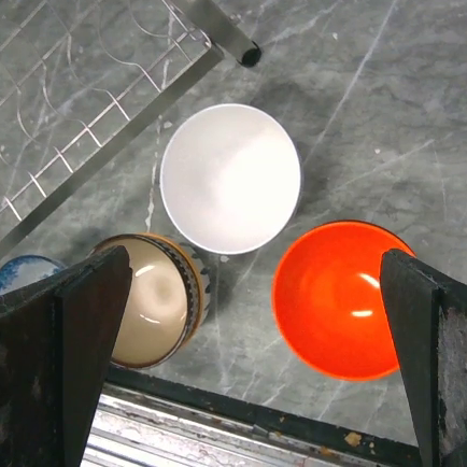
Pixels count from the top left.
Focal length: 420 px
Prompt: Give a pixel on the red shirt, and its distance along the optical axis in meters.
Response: Red shirt not found.

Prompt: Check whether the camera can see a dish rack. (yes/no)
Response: Yes.

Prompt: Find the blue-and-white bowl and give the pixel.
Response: column 24, row 273

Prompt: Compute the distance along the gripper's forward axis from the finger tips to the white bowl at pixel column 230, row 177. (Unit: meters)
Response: 0.178

